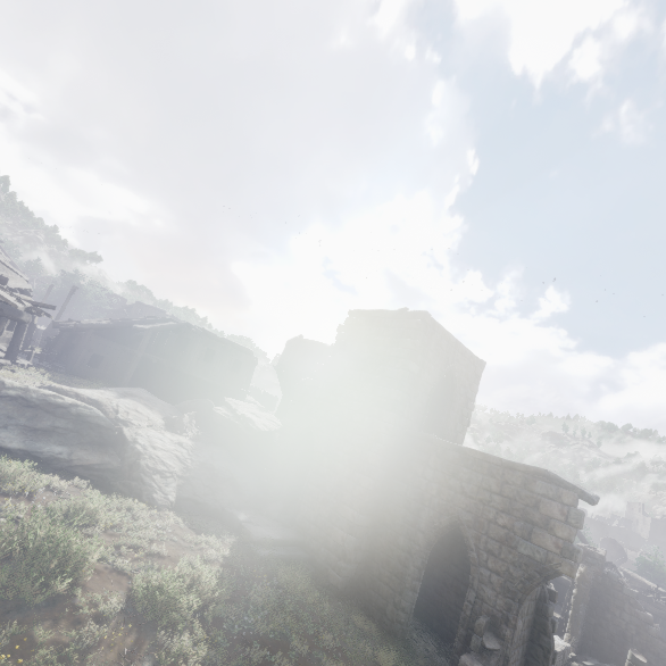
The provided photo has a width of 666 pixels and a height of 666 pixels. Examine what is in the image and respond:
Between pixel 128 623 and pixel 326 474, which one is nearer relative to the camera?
pixel 128 623

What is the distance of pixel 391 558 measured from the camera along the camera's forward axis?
40.5 ft

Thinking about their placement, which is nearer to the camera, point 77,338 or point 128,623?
point 128,623

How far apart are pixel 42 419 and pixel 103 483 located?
3.02m

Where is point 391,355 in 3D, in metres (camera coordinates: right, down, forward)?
(2.35, 0.96, 14.52)

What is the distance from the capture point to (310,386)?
17.1m

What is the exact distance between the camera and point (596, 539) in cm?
6605

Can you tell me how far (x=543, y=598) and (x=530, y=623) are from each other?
36.5 inches

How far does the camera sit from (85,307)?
60892mm

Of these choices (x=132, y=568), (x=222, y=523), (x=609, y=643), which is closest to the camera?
(x=132, y=568)

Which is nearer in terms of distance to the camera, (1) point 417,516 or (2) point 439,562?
(1) point 417,516

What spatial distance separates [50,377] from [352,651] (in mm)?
18072

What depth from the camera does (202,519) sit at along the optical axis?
42.4 feet

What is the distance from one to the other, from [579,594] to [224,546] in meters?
20.2

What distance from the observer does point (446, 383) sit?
16277mm

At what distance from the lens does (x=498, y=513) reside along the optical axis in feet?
35.4

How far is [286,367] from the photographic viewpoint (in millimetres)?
30895

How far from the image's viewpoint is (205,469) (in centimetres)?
1497

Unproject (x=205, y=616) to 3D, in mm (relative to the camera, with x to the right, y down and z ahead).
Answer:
(-2793, 6245, 7770)

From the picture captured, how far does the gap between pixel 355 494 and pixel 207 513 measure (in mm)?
5812

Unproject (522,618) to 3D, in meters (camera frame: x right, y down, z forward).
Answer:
(5.64, 8.56, 10.58)

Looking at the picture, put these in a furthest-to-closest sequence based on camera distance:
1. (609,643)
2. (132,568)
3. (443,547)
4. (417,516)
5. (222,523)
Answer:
(609,643) → (443,547) → (222,523) → (417,516) → (132,568)

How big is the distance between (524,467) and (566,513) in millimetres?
1488
